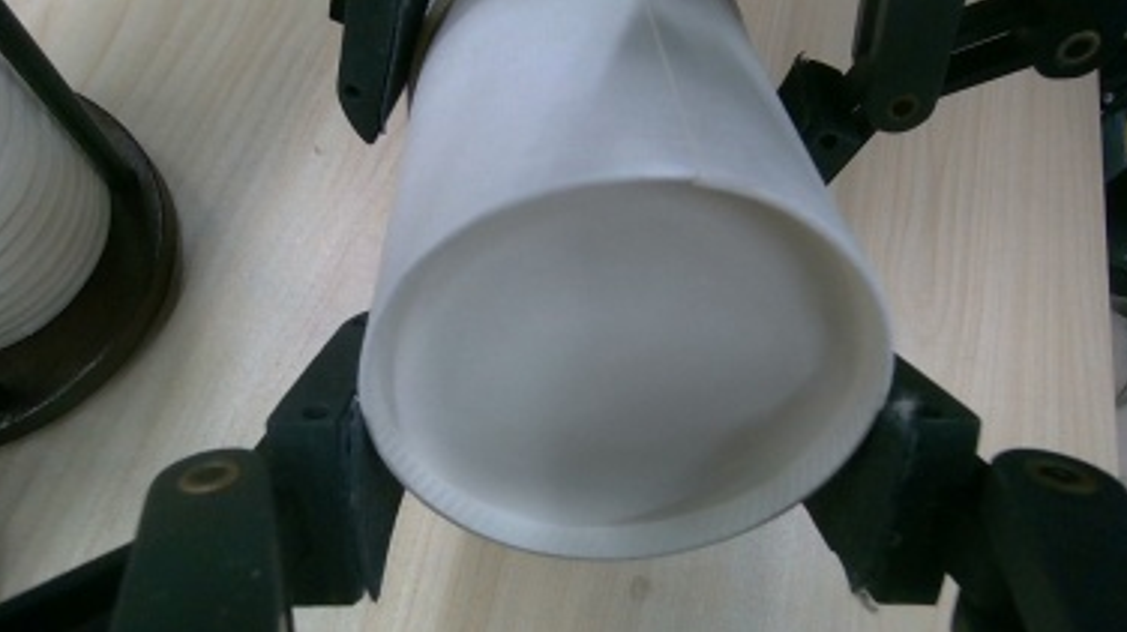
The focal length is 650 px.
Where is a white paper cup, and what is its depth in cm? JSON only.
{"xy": [624, 375], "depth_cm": 7.2}
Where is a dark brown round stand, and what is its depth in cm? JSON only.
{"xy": [46, 372], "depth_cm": 16.1}
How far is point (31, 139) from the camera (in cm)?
13.9
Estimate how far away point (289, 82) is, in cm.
21.0
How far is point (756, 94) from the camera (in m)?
0.07
